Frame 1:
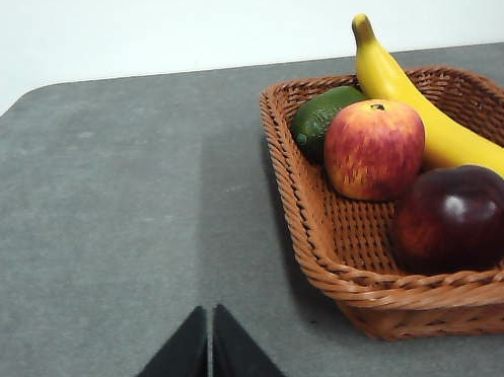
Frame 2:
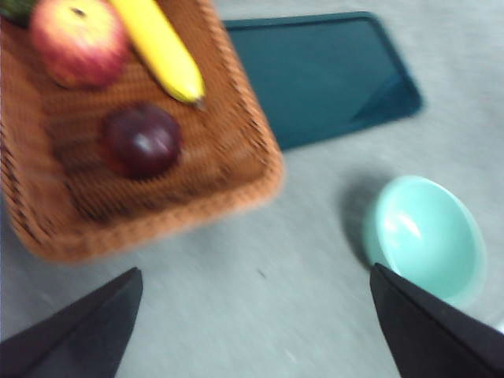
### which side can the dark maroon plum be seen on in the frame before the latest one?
right

